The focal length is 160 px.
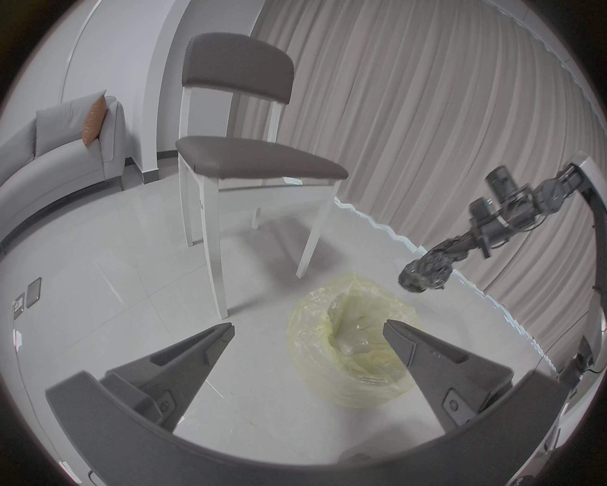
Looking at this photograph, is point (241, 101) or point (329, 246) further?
point (241, 101)

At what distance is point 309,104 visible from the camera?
1.252 metres

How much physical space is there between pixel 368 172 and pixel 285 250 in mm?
1022

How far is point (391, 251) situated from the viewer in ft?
3.576

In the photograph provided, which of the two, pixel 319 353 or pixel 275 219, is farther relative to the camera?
pixel 275 219

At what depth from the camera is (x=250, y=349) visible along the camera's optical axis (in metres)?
0.404

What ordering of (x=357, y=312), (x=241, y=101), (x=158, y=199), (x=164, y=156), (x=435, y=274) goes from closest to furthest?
(x=435, y=274) → (x=357, y=312) → (x=158, y=199) → (x=164, y=156) → (x=241, y=101)

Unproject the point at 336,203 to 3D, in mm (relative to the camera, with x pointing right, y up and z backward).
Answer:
(300, 384, -1510)

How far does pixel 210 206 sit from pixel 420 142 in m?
1.421

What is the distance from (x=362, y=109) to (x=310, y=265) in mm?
1343

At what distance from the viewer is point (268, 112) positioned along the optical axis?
1.454 metres

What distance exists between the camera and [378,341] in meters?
0.364

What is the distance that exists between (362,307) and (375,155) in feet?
4.192

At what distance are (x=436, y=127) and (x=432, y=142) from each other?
13.0cm

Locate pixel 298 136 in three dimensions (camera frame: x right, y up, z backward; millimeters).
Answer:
(-64, 1065, -1445)

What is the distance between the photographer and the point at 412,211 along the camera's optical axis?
3.830 feet

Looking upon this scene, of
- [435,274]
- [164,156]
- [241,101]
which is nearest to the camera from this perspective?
[435,274]

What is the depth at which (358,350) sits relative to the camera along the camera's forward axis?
0.412 metres

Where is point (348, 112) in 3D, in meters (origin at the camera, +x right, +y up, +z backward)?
(0.377, 1.138, -1.152)

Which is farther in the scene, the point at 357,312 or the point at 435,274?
the point at 357,312

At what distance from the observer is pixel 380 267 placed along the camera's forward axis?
0.896 metres

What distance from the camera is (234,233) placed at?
775 mm

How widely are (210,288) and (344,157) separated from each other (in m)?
1.410
